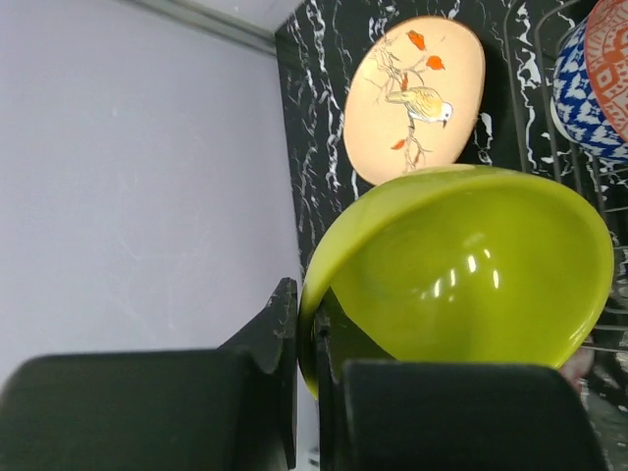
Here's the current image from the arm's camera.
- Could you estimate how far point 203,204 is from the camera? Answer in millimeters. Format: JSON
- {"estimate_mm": 582}
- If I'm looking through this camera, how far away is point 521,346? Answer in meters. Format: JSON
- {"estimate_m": 0.150}
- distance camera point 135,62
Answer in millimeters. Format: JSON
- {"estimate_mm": 553}
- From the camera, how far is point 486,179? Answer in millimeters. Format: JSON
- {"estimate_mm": 103}
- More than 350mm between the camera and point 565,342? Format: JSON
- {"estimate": false}
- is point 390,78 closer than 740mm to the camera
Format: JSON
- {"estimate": true}
